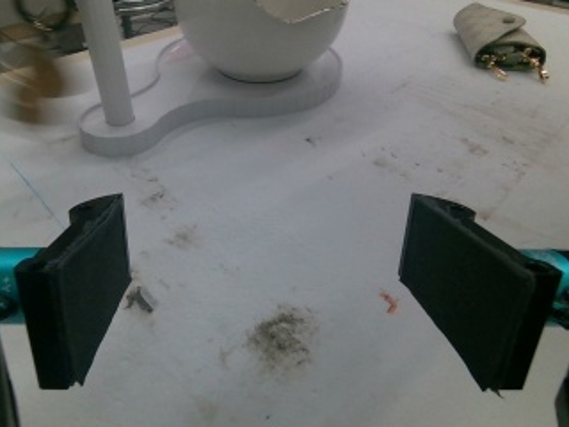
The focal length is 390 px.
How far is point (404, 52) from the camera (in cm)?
40.9
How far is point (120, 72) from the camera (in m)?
0.25
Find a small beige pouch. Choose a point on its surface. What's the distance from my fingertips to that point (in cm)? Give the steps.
Where the fingertips would meet: at (264, 239), depth ≈ 11.4 cm
Small beige pouch: at (502, 47), depth ≈ 36.7 cm
Forward = object depth - fingertip depth = 36.7 - 11.4 = 25.3 cm
Right of the fingertips ≈ 25.0 cm
Down from the fingertips ≈ -16.7 cm
Total distance = sqrt(forward^2 + right^2 + down^2) = sqrt(25.3^2 + 25.0^2 + (-16.7)^2) = 39.3 cm
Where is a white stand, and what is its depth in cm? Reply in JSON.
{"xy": [191, 93], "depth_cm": 30.4}
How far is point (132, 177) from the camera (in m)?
0.25
